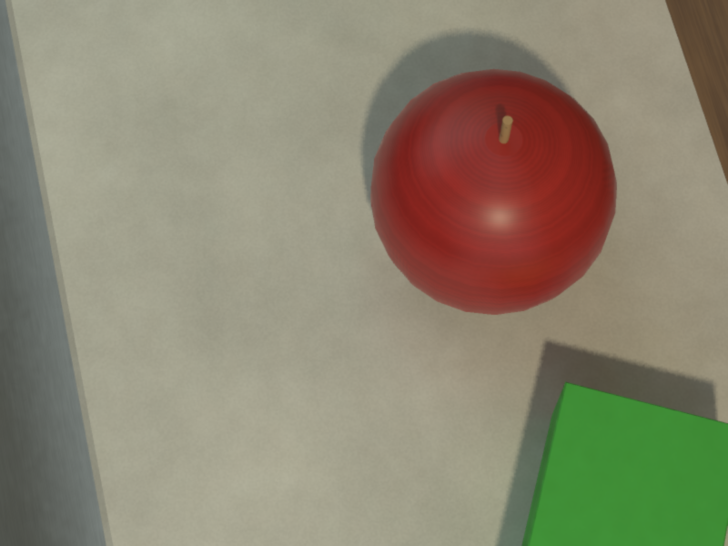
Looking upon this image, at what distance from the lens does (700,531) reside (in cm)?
40.6

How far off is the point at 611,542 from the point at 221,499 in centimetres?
10.7

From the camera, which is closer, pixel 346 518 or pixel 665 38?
pixel 346 518

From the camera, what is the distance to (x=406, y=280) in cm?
46.4

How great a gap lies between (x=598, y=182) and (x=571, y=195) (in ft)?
0.035

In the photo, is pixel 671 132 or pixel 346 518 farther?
pixel 671 132

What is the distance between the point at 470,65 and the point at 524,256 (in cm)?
9.9

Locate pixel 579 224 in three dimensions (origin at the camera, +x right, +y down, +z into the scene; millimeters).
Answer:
(56, -13, 416)

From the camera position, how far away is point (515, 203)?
40.9 cm

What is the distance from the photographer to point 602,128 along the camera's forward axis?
1.589ft

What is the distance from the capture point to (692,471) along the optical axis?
1.353ft

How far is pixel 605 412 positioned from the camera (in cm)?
41.8

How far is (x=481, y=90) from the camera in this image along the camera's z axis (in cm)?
42.2

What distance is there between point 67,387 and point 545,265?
1.044 metres

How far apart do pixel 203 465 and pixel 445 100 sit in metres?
0.120

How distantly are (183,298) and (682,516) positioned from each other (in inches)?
6.03

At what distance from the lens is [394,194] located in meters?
0.422

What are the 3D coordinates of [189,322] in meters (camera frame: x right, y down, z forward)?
(-0.050, 0.014, 0.458)

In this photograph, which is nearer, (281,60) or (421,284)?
(421,284)

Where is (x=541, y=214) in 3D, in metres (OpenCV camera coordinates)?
(0.046, -0.015, 0.410)

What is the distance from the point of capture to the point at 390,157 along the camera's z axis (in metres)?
0.425
